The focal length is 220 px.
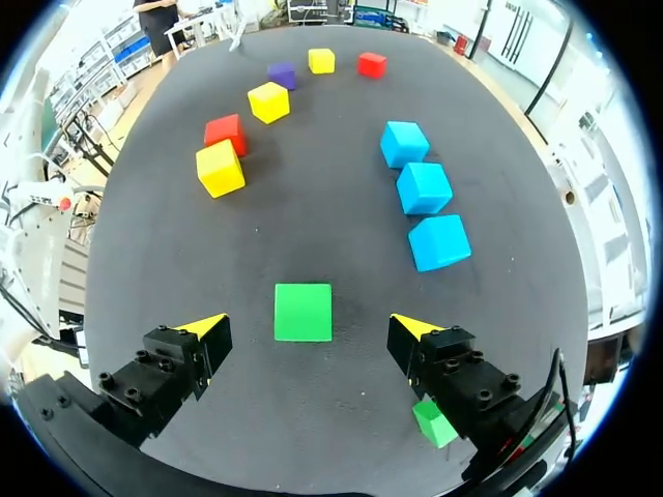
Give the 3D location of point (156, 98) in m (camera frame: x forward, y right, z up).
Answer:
(0.241, -0.278, 0.247)

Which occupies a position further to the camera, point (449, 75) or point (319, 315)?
point (449, 75)

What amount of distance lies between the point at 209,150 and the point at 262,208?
64 mm

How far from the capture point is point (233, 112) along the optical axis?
0.677 feet

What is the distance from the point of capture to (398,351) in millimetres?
87

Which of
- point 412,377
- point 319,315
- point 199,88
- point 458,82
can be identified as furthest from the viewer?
point 458,82

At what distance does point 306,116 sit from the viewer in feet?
0.66

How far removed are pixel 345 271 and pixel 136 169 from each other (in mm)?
258

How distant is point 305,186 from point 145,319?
172mm

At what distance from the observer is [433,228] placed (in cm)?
12.4

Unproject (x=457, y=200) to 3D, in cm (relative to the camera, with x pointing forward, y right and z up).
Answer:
(16.7, 12.7, 3.7)

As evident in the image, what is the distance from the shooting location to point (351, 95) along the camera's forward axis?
21.5cm

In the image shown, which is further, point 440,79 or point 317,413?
point 440,79

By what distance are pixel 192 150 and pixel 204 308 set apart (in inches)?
6.24

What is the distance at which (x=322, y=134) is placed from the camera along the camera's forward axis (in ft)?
0.62

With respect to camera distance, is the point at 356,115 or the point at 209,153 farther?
the point at 356,115

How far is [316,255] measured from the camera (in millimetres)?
149

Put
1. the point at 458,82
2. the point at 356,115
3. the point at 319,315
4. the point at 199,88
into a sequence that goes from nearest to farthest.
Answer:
the point at 319,315, the point at 356,115, the point at 199,88, the point at 458,82

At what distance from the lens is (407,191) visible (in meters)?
0.15

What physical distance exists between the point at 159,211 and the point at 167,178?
0.04 meters

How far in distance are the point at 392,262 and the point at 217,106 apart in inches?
10.34

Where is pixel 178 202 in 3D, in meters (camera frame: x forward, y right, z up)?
(0.165, -0.123, 0.034)

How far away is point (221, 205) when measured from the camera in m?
0.16
